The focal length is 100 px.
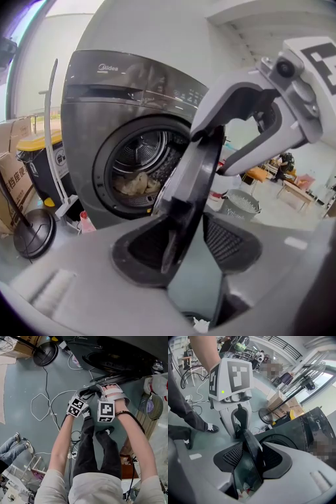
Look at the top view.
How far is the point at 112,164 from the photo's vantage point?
28.3 centimetres

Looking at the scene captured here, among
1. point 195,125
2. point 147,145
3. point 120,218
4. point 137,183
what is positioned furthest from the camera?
point 147,145

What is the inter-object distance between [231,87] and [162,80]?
220 millimetres

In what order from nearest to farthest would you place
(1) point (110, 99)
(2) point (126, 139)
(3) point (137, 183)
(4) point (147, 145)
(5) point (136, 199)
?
(1) point (110, 99) < (2) point (126, 139) < (5) point (136, 199) < (3) point (137, 183) < (4) point (147, 145)

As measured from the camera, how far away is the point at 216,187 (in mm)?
834

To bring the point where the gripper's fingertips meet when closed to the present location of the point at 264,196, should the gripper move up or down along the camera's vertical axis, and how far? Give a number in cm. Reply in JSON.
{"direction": "down", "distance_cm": 61.2}

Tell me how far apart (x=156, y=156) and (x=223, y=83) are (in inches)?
26.70

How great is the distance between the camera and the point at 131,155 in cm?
75.7

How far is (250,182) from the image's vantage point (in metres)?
1.942

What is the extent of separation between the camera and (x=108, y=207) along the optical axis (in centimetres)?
33.3

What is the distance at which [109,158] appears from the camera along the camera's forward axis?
26.7cm

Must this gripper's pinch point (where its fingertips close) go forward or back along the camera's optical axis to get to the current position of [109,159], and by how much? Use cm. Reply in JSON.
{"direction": "forward", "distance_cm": 16.1}

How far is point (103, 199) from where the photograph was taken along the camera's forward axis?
1.018ft

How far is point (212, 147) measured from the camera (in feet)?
0.342

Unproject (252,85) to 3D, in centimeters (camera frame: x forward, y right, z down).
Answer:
(6.1, 8.4, -8.7)

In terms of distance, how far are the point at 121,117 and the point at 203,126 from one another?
0.214m

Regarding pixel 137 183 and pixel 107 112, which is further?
pixel 137 183

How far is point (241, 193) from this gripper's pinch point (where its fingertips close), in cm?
103.0

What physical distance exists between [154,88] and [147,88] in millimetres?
17

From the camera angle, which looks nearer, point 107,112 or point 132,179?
point 107,112

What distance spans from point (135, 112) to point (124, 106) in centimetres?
3.1

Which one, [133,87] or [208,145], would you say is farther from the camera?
[133,87]

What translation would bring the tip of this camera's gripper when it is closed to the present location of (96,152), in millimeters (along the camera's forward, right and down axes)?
(130, -216, -95)

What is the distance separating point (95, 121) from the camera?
0.202 metres

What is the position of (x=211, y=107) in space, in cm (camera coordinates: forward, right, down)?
(9.1, 4.6, -6.7)

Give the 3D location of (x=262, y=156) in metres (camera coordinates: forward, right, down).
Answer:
(0.066, 0.085, -0.011)

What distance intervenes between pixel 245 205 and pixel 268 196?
5.785 feet
